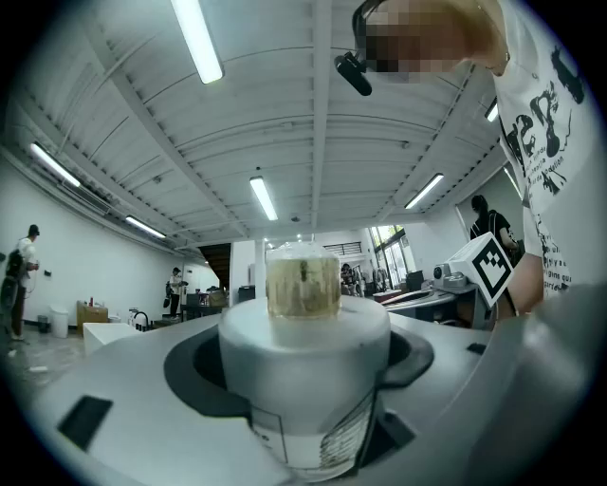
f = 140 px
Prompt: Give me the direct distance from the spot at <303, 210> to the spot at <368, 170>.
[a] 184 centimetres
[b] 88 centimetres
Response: [a]

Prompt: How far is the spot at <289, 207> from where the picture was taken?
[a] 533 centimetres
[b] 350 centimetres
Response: [b]

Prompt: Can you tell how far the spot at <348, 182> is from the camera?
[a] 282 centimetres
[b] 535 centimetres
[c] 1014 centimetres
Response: [a]

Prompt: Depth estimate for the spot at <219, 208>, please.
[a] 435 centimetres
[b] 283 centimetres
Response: [b]

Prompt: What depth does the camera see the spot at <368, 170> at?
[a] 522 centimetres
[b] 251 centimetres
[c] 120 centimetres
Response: [b]

